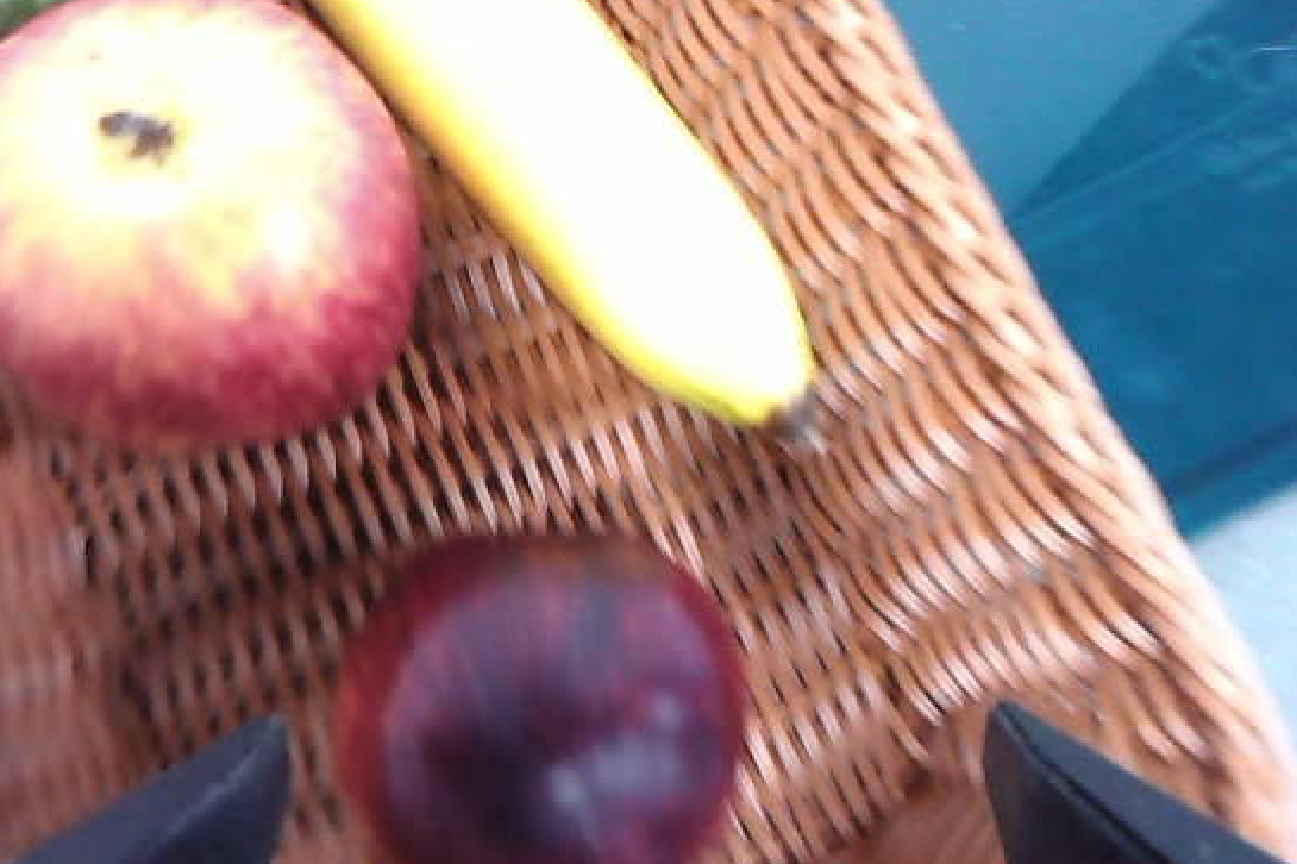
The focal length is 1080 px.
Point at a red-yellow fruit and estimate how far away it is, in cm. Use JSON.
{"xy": [174, 203], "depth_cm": 14.7}
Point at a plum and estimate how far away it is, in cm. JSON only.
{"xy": [541, 720], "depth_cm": 14.3}
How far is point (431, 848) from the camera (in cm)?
14.6
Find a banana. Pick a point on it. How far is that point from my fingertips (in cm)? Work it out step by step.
Where the fingertips would meet: pixel (649, 739), depth ~ 12.3 cm
Banana: pixel (555, 146), depth ~ 18.6 cm
Ahead = object depth - fingertip depth = 18.6 - 12.3 = 6.3 cm
Right of the fingertips ~ -1.6 cm
Down from the fingertips ~ -8.7 cm
Straight-line distance = sqrt(ahead**2 + right**2 + down**2) = sqrt(6.3**2 + (-1.6)**2 + (-8.7)**2) = 10.9 cm
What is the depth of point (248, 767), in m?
0.111
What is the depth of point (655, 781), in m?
0.146
